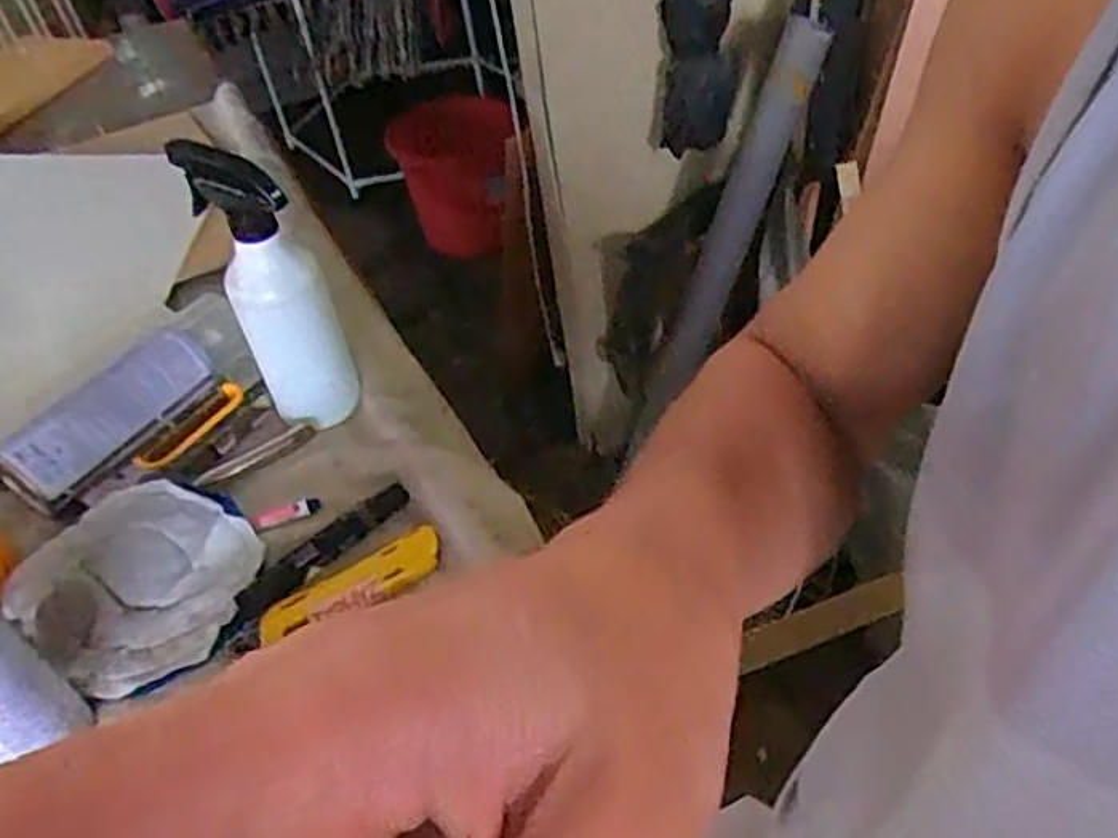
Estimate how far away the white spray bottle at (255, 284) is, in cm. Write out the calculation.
Endpoints: (208, 144), (330, 428)
Actual size: about 23.3 cm
Size in pixels = sqrt((330 - 208)^2 + (428 - 144)^2) = 309 px
Focal length: about 900 px
Depth = focal length * actual size / size in pixels = 900 * 23.3 / 309 = 67.9 cm
